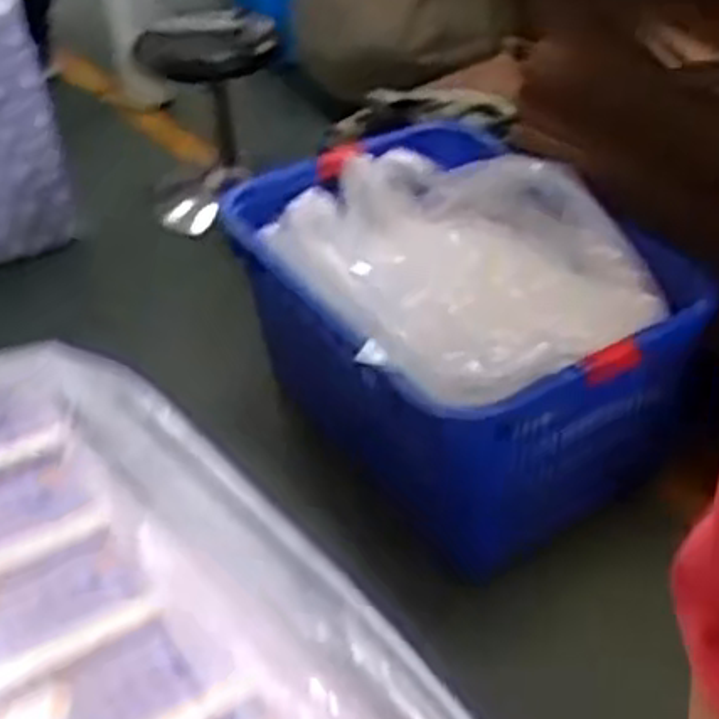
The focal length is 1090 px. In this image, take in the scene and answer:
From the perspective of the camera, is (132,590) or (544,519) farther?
(544,519)

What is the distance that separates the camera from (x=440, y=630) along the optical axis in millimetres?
1533

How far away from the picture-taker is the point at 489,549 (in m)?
1.606

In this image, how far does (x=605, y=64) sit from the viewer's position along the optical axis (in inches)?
68.20

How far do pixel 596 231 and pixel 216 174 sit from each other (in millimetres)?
1201

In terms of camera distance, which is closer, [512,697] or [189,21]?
[512,697]

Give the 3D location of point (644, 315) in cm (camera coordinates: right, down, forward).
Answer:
(40.7, -6.2, 152.2)

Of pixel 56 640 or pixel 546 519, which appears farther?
pixel 546 519

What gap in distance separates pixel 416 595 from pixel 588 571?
25.9 centimetres

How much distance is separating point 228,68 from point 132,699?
2.075m

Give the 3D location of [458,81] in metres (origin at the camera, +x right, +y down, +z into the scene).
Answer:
(0.230, -0.638, 2.475)

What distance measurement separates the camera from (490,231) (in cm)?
184.3

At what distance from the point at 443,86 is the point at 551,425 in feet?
4.028

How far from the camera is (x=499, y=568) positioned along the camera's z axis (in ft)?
5.375

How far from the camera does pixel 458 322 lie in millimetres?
1582

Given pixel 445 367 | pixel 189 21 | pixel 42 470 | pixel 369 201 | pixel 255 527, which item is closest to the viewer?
pixel 255 527

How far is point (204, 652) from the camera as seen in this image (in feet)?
1.524

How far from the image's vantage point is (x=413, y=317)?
1.536 metres

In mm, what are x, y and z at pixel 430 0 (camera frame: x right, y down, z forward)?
(184, -919, 2765)

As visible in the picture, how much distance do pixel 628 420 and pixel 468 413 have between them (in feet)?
0.929

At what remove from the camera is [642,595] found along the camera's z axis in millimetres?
1546

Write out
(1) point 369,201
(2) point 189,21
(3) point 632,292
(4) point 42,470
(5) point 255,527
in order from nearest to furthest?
(5) point 255,527 < (4) point 42,470 < (3) point 632,292 < (1) point 369,201 < (2) point 189,21

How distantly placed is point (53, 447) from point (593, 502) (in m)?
1.188
